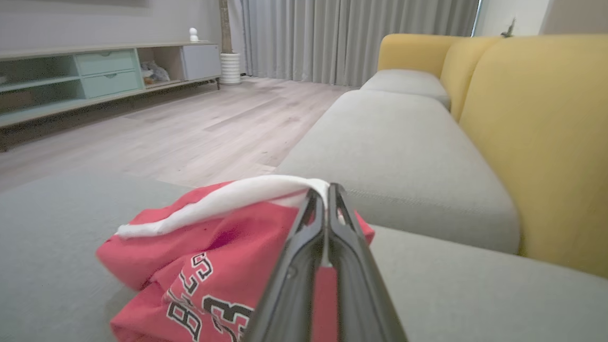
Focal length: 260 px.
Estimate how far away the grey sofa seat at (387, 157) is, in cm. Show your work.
True span: about 51.5 cm
Edge pixels: (302, 139), (500, 182)
Span in the image = sqrt((500 - 302)^2 + (182 - 139)^2) = 203 px
Distance = focal length * true span / span in the image = 260 * 51.5 / 203 = 66.0 cm
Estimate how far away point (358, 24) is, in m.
3.266
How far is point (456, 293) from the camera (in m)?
0.291
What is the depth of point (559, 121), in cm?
50.6
